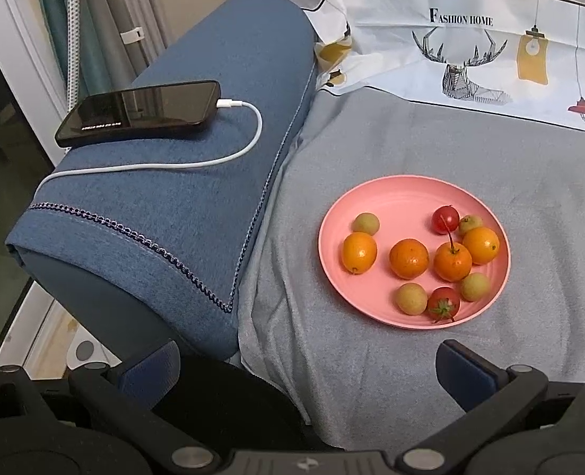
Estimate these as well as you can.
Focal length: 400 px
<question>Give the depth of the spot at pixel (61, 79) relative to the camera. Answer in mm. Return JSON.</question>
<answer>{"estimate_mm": 886}</answer>
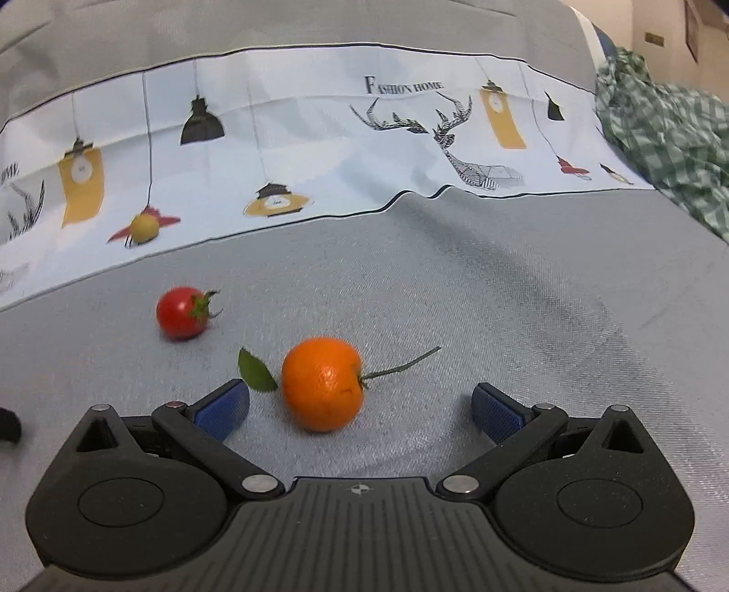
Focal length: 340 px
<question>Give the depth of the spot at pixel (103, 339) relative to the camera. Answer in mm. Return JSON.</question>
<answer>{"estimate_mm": 168}</answer>
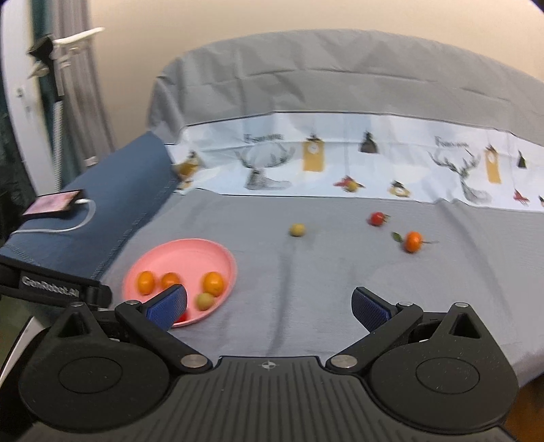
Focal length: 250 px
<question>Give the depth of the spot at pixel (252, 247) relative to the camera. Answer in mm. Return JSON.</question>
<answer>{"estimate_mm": 491}</answer>
